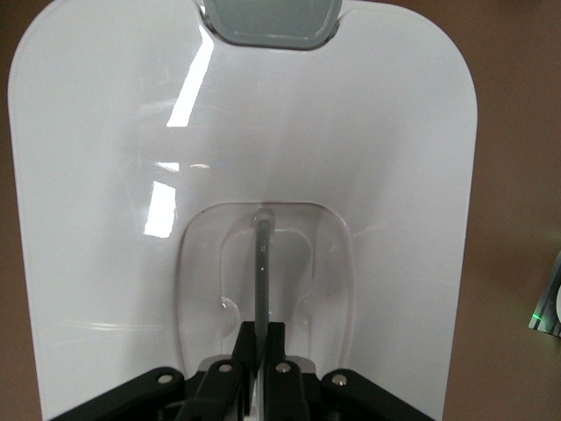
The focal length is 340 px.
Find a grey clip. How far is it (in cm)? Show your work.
Location: (269, 23)
Edges: (206, 25), (337, 25)
Apparent size = 337 - 206 = 131 px
True size ~ 6.8 cm
Depth = focal length * true size / apparent size = 340 * 6.8 / 131 = 17.6 cm
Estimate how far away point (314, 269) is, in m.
0.210
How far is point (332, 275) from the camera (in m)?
0.211
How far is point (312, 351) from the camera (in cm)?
21.5
